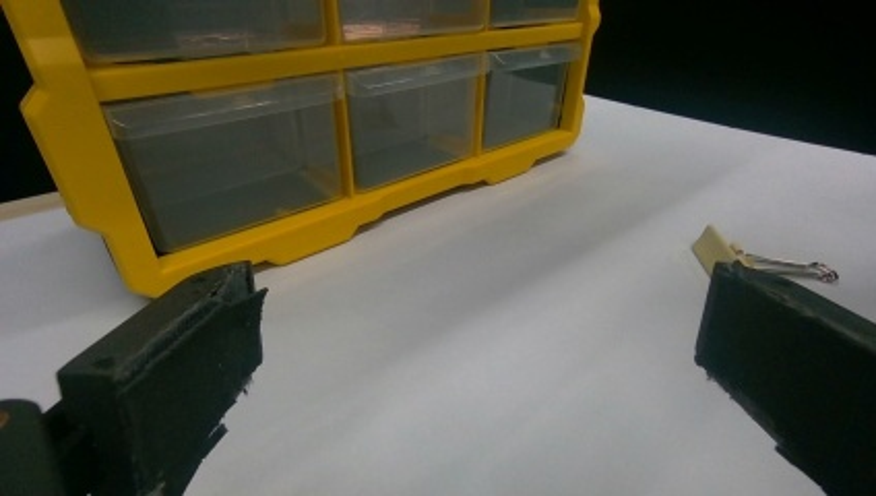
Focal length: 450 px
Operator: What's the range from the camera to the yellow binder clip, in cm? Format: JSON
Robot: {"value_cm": 28.6}
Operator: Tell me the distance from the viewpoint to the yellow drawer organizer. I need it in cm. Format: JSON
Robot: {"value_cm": 22.5}
